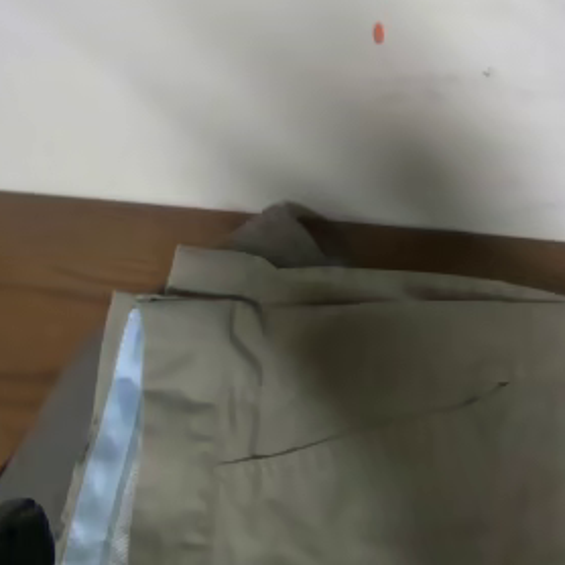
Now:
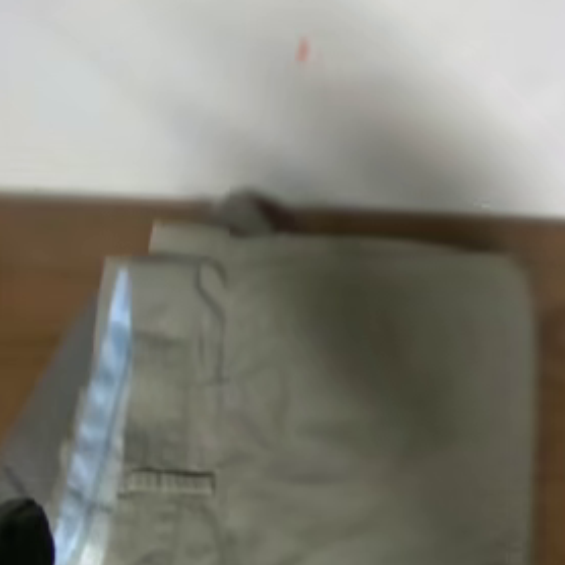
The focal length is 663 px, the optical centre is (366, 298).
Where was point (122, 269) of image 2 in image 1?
[134, 309]
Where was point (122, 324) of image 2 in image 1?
[132, 381]
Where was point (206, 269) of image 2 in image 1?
[240, 310]
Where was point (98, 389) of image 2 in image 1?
[97, 469]
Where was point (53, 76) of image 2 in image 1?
[54, 54]
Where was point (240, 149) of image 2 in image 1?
[283, 153]
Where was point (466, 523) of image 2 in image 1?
out of view
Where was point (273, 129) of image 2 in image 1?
[327, 130]
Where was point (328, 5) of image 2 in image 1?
out of view
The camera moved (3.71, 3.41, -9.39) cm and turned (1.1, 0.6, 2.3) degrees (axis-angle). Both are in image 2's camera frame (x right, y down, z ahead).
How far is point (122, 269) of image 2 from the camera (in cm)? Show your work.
Match in image 1: (134, 309)
Lens distortion: small
Corrected for the turn = (134, 309) rotated by (-1.1, -0.6, -2.3) degrees = (127, 331)
Parallax in y = 331 - 269 = 62 px
Pixels from centre = 331 - 298 = 33 px
Depth = (focal length · move down - pixels from centre · move ahead) / parallax = (663 · 3.41 - 33 · (-9.39)) / 62 = (2260.83 - (-309.87)) / 62 = 2570.7 / 62 = 41.5 cm
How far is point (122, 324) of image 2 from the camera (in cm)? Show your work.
Match in image 1: (132, 381)
Lens distortion: small
Corrected for the turn = (132, 381) rotated by (-1.1, -0.6, -2.3) degrees = (127, 404)
Parallax in y = 404 - 324 = 80 px
Pixels from centre = 404 - 298 = 106 px
Depth = (focal length · move down - pixels from centre · move ahead) / parallax = (663 · 3.41 - 106 · (-9.39)) / 80 = (2260.83 - (-995.34)) / 80 = 3256.17 / 80 = 40.7 cm
